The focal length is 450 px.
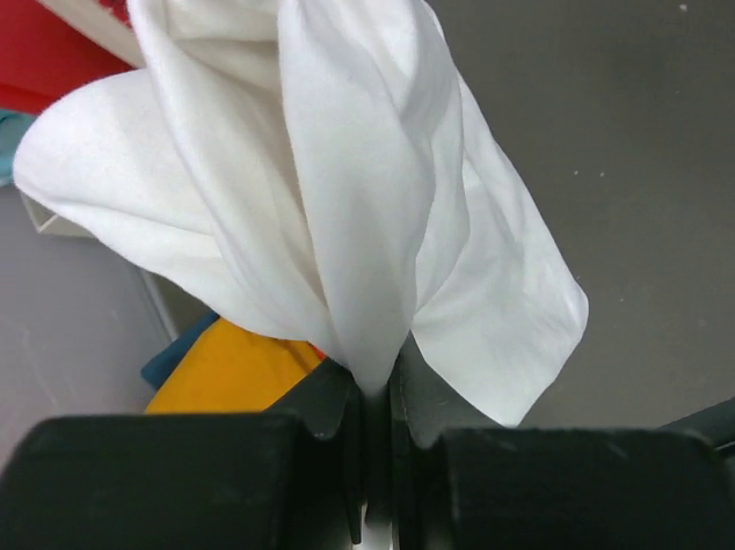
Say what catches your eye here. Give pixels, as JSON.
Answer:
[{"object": "white t-shirt", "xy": [347, 195]}]

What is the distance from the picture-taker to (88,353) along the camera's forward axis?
0.492 m

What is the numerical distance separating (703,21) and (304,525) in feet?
1.608

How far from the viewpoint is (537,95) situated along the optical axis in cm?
40.6

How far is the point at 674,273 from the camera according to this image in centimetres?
37.5

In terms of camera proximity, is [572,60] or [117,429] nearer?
[117,429]

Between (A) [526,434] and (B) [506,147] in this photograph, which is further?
(B) [506,147]

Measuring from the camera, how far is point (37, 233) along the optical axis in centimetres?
50.7

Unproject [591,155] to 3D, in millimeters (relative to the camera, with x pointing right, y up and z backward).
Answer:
(198, 105, -393)

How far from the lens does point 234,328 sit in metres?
0.400

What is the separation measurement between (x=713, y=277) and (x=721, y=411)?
112mm

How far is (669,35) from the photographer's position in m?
0.373

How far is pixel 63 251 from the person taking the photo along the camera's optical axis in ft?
1.715

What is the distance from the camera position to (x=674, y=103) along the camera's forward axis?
0.373 metres

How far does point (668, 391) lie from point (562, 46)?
0.315 metres

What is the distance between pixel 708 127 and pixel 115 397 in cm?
62.6

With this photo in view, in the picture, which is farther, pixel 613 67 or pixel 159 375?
pixel 159 375

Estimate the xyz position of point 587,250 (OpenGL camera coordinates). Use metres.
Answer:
(0.194, 0.021, -0.395)
